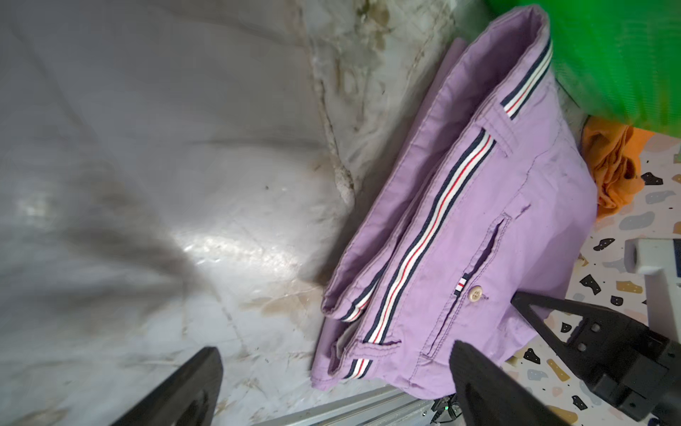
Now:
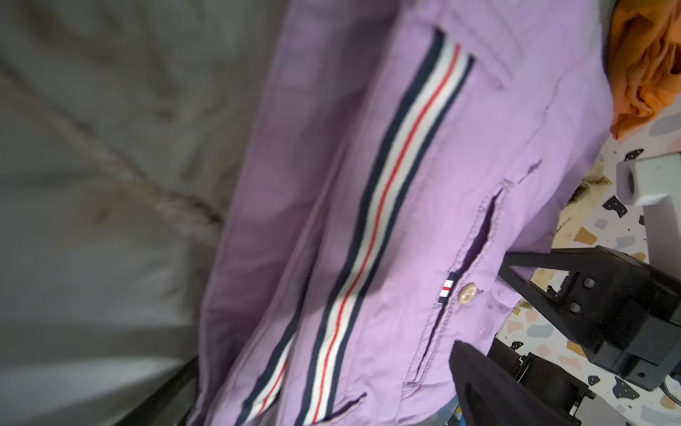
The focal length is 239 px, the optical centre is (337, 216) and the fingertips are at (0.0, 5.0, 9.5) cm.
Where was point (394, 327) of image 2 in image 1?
[425, 298]
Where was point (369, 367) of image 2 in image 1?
[406, 321]
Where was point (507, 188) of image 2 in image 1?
[507, 220]
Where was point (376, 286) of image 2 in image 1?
[426, 257]
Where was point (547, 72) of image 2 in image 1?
[529, 153]
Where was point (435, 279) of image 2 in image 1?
[454, 274]
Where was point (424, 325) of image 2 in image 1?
[441, 308]
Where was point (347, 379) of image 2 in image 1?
[396, 320]
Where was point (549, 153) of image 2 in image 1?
[537, 202]
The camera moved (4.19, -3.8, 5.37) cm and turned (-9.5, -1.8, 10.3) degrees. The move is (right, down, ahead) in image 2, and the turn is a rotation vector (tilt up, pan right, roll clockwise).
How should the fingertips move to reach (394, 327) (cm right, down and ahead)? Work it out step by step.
In image 1: (425, 298)
Lens distortion: small
With the camera's turn undone = (425, 298) rotated by (9.5, 1.8, -10.3) degrees = (440, 240)
Disparity in y = 240 - 327 = -87 px
Pixels from centre = 240 - 216 = 24 px
Depth = (focal length * move down - pixels from centre * move ahead) / disparity = (239 * (-3.8) - 24 * 5.37) / (-87) = (-908.2 - 128.88) / (-87) = -1037.08 / (-87) = 11.9 cm
Right of the camera: about 2.9 cm
Down from the camera: about 5.2 cm
Offset = (right, down, depth) - fingertips = (2.9, 5.2, 11.9) - (0.0, 5.0, 9.5) = (2.9, 0.2, 2.4) cm
Between the fingers? no
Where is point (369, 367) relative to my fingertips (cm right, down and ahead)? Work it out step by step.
In image 1: (406, 321)
Lens distortion: small
With the camera's turn undone = (406, 321) rotated by (9.5, 1.8, -10.3) degrees = (424, 264)
Disparity in y = 264 - 367 = -103 px
Pixels from centre = 264 - 216 = 48 px
Depth = (focal length * move down - pixels from centre * move ahead) / disparity = (239 * (-3.8) - 48 * 5.37) / (-103) = (-908.2 - 257.76) / (-103) = -1165.96 / (-103) = 11.3 cm
Right of the camera: about 1.5 cm
Down from the camera: about 6.6 cm
Offset = (right, down, depth) - fingertips = (1.5, 6.6, 11.3) - (0.0, 5.0, 9.5) = (1.5, 1.6, 1.8) cm
Between the fingers? no
